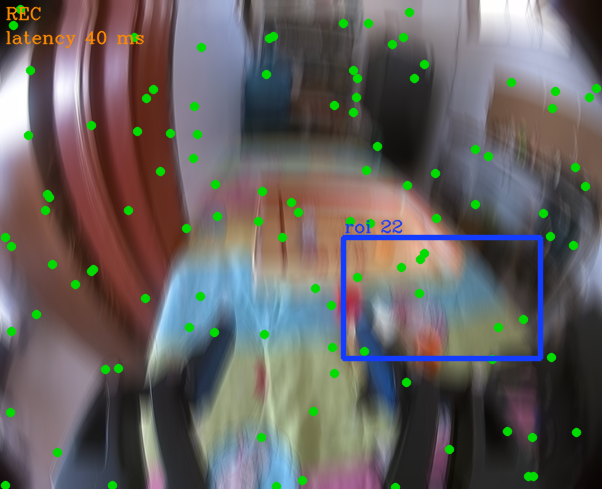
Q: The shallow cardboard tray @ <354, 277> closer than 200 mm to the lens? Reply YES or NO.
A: NO.
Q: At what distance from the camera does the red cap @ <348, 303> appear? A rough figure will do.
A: 256 mm.
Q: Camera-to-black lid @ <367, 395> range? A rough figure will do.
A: 172 mm.
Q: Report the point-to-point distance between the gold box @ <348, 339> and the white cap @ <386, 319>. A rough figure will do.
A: 46 mm.
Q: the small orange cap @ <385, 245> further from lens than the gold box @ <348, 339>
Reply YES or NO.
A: YES.
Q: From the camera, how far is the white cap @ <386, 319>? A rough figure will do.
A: 217 mm.
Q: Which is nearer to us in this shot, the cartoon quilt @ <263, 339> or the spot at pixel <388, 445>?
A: The spot at pixel <388, 445>.
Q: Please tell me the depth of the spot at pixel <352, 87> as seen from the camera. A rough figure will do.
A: 1825 mm.
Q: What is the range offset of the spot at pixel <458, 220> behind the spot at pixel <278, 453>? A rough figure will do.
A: 1168 mm.
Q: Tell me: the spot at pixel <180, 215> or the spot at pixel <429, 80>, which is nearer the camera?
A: The spot at pixel <180, 215>.
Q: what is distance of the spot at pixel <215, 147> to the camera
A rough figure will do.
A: 503 mm.
